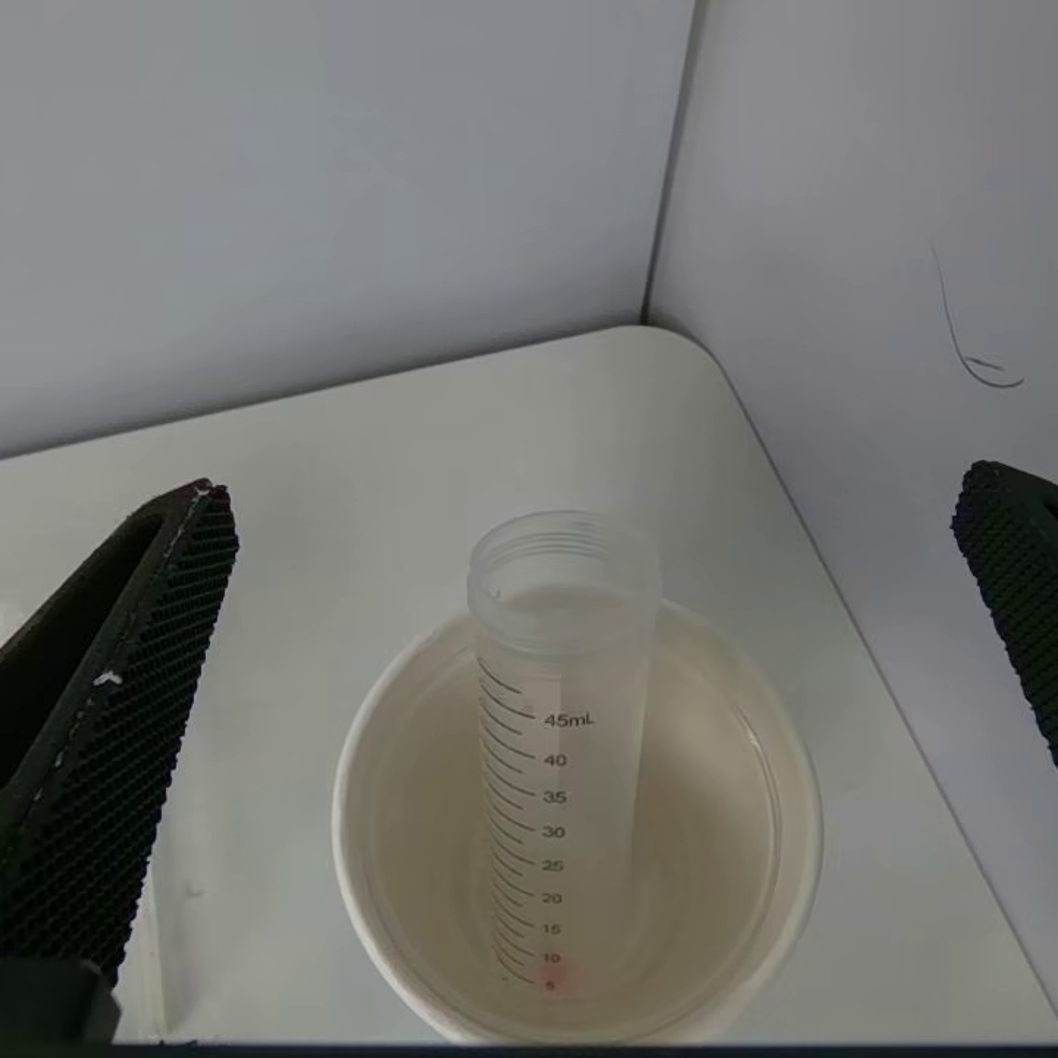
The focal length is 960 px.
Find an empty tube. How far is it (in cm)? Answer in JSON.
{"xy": [559, 735], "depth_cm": 16.5}
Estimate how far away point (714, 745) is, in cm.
15.9
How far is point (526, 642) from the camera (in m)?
0.166
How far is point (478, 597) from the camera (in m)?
0.170
